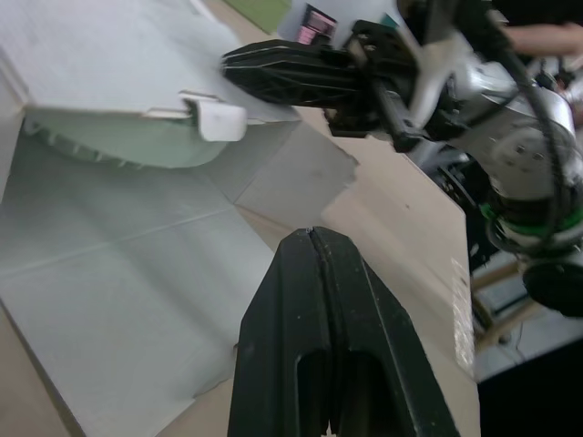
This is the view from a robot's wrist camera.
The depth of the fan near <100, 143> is 12.7cm.
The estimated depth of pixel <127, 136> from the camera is 13.0cm.
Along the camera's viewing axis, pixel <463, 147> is 26.1cm out.
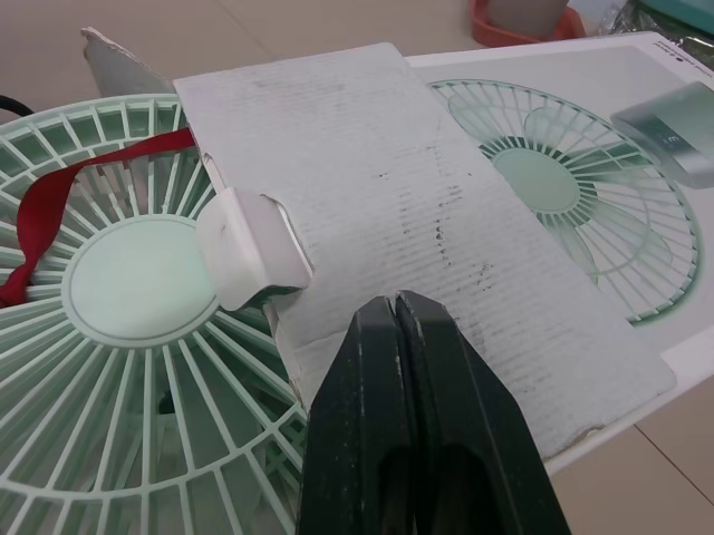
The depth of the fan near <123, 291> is 10.6cm.
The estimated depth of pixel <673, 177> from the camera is 15.6cm.
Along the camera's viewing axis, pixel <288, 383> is 10.9cm out.
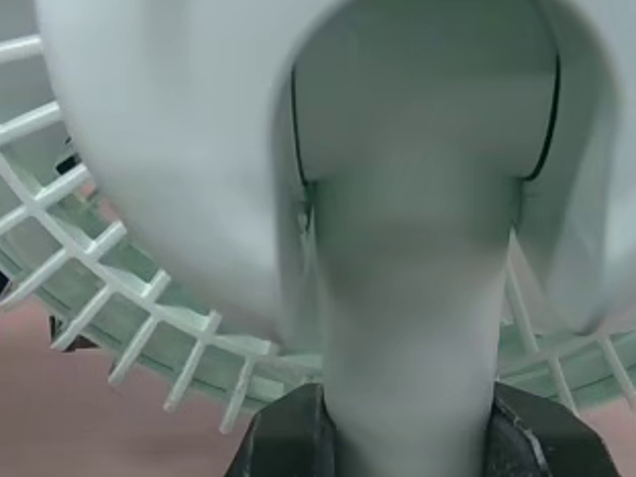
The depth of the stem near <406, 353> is 7.3cm.
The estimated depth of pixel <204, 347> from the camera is 10.1cm.
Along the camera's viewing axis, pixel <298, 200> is 6.5cm out.
